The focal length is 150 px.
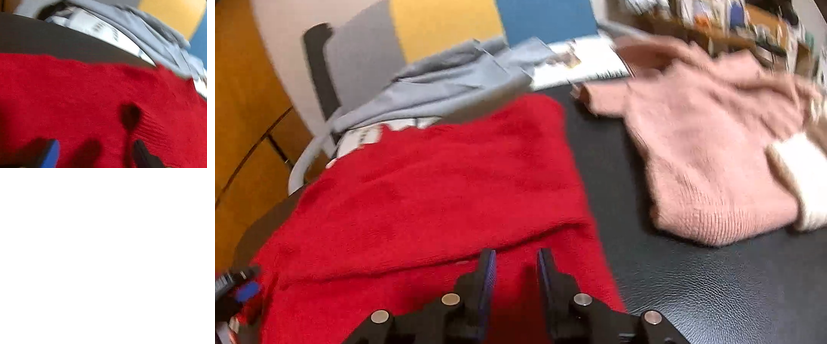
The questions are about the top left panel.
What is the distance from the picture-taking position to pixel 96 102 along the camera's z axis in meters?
0.175

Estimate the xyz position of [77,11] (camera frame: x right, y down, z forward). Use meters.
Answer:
(-0.108, -0.317, 0.573)

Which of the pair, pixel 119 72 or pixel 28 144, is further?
pixel 119 72

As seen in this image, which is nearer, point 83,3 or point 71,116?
point 71,116

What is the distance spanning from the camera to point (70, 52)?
0.241 metres

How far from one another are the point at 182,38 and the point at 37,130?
80.6cm

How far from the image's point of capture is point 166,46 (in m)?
0.669

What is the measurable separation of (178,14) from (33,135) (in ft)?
3.011

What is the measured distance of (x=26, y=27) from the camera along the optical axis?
9.68 inches

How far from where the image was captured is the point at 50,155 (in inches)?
3.53

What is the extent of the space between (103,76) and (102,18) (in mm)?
482

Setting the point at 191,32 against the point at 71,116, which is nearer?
the point at 71,116

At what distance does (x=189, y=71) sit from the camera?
628 millimetres

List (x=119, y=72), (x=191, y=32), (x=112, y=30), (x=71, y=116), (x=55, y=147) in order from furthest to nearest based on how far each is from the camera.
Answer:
(x=191, y=32) → (x=112, y=30) → (x=119, y=72) → (x=71, y=116) → (x=55, y=147)

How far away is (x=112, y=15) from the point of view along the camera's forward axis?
611 mm

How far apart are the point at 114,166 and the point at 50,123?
0.256 ft

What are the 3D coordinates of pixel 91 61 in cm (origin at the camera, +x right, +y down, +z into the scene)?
(-2.0, -3.9, 24.4)

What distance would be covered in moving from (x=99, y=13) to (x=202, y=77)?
64.4 centimetres

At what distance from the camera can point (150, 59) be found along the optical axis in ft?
1.949

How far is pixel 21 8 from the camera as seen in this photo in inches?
14.44

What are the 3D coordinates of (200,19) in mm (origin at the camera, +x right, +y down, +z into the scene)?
(612, -427, 713)

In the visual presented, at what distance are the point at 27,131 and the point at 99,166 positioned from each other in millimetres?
78

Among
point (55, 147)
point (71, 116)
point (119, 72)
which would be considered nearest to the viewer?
point (55, 147)
